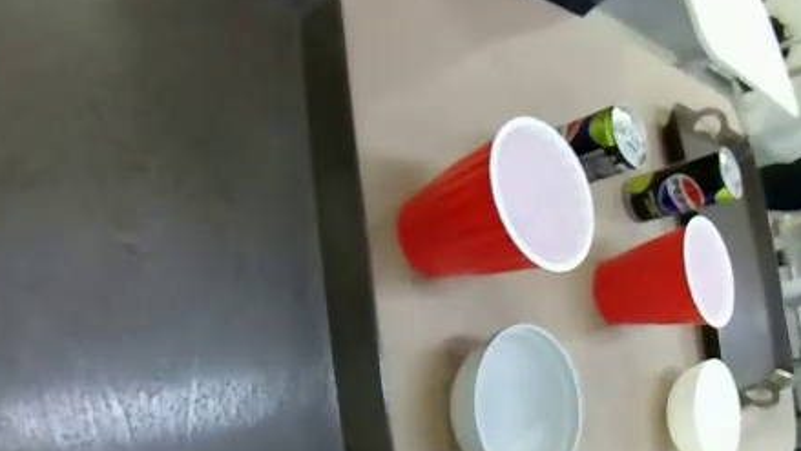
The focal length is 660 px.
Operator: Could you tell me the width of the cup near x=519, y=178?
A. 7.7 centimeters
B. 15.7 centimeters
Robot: A.
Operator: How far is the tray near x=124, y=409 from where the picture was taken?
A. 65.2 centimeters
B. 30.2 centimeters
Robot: B.
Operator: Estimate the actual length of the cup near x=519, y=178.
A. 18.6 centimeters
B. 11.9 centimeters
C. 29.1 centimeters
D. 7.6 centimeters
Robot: B.
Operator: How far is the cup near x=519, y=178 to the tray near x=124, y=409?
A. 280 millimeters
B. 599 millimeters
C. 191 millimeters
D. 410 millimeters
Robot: A.
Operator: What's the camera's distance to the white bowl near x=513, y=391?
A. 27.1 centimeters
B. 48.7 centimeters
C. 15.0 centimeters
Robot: B.
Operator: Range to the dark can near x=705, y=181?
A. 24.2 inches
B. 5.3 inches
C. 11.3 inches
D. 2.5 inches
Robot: A.
